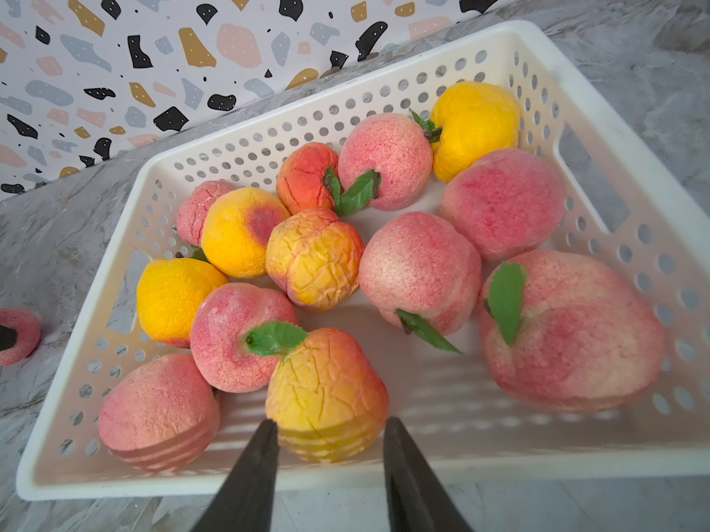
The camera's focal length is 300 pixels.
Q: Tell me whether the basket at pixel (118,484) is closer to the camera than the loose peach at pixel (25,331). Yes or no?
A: Yes.
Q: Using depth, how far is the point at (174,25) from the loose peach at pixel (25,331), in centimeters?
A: 40.0
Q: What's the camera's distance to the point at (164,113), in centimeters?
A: 47.7
